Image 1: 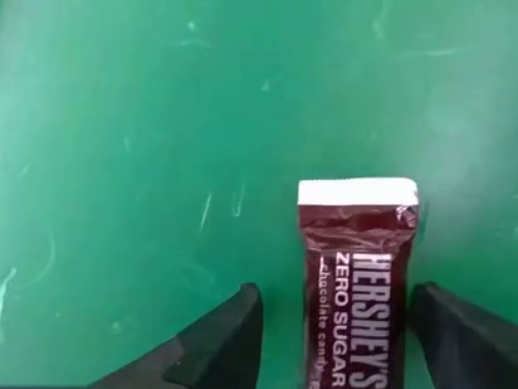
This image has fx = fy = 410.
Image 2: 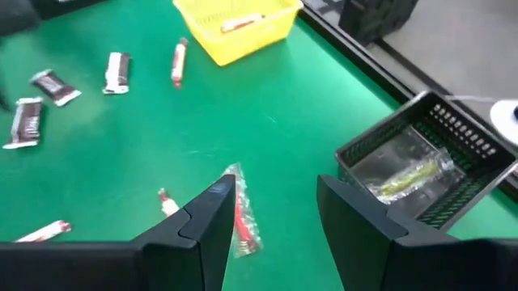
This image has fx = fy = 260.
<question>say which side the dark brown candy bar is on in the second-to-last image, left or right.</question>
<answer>Right.</answer>
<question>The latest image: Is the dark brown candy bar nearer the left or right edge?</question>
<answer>Left.</answer>
